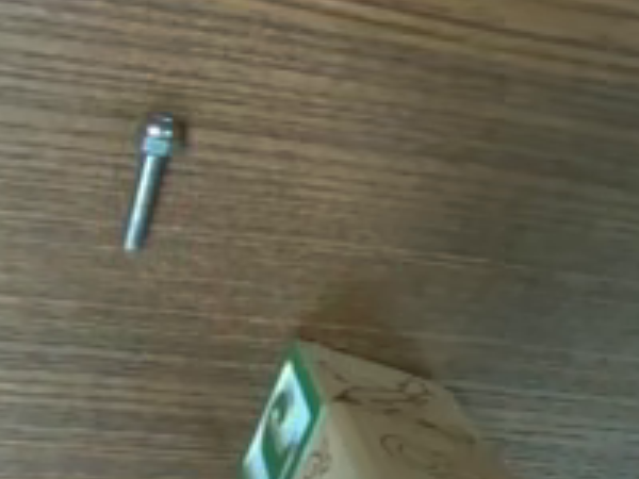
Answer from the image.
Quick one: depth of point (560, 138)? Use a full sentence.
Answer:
Point (560, 138) appears at a camera distance of 18.5 cm.
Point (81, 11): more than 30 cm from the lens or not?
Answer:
No.
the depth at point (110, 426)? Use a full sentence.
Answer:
Looking through the camera, point (110, 426) is about 18.4 cm away.
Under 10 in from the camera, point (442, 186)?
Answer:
Yes.
